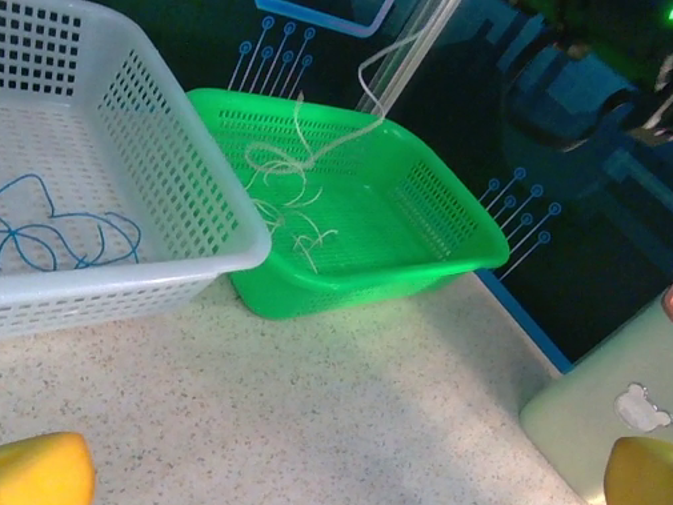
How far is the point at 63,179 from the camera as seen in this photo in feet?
1.55

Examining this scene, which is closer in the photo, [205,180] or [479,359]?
[205,180]

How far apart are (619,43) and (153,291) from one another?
0.31 meters

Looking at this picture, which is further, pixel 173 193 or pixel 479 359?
pixel 479 359

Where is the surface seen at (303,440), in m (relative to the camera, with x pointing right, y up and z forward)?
(-0.027, -0.152, 0.413)

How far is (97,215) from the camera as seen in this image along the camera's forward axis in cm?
46.4

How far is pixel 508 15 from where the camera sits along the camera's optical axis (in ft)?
2.44

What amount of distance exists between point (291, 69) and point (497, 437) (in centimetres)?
56.2

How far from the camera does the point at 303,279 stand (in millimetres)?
401

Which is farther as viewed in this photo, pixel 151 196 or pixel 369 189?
pixel 369 189

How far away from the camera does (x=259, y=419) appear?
1.334 ft

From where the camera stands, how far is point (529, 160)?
74.6 cm

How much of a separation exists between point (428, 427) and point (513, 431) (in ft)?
0.40

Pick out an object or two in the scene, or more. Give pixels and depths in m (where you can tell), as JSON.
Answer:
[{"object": "white perforated basket", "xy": [167, 155], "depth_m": 0.472}, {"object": "thin blue cable", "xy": [13, 232]}]

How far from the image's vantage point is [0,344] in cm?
34.8

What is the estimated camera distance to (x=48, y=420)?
0.33m

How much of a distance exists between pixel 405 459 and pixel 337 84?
59.6 centimetres

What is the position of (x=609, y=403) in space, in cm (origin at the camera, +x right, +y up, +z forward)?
(26.6, -14.7, 49.4)
